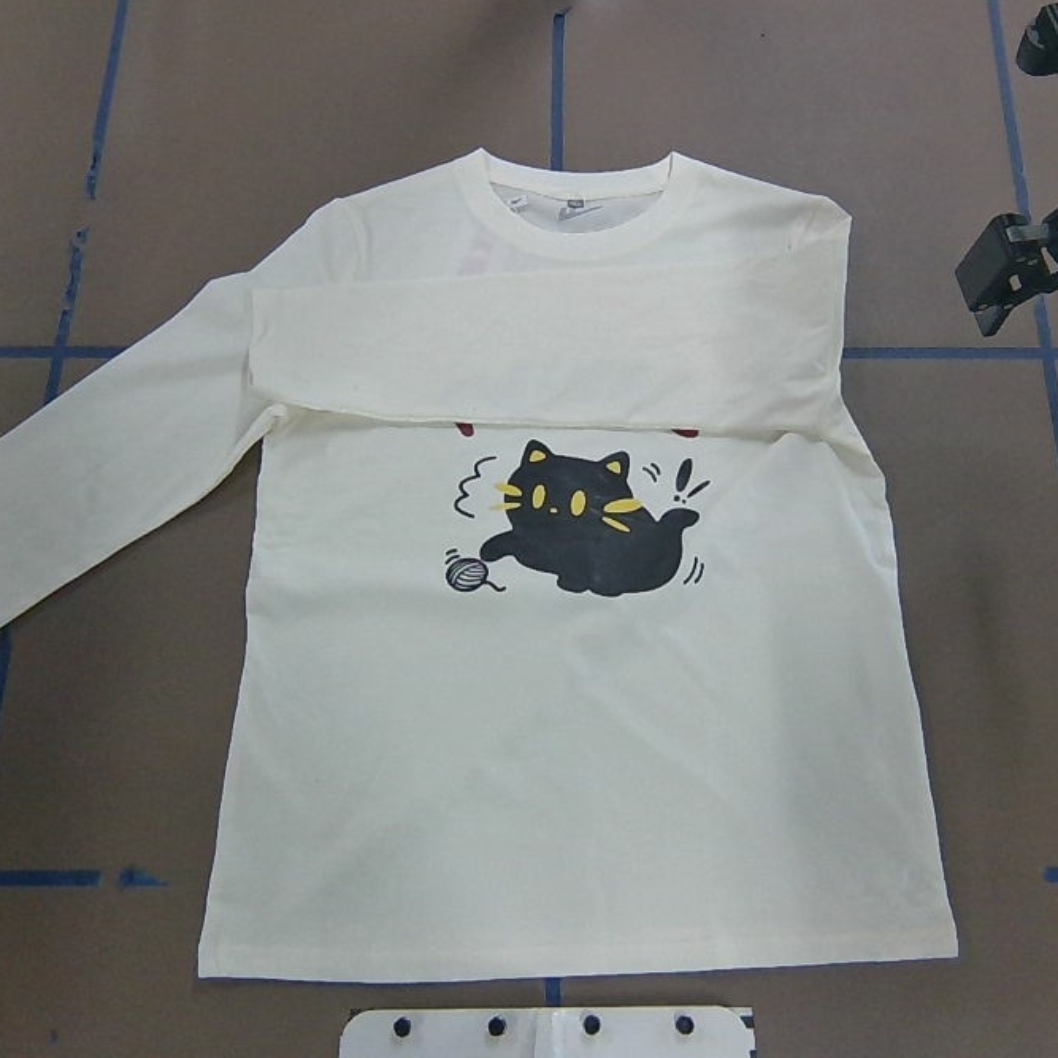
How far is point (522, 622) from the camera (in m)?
0.815
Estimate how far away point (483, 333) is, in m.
0.899
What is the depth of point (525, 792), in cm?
77.3
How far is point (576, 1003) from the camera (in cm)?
72.2
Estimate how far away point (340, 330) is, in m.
0.895
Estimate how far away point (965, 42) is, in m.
1.022
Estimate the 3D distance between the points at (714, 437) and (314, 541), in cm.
31.8
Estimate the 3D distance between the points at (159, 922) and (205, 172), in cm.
60.2
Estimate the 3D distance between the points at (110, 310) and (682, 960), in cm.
66.5
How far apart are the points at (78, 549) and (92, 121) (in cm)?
40.0
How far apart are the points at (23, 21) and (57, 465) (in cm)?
45.5
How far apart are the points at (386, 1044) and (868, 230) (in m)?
0.719
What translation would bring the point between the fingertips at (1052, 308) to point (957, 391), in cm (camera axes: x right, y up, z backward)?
0.7, -3.5, -19.8
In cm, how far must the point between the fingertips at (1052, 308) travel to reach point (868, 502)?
21.4
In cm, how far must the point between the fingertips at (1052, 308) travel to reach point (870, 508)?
21.6
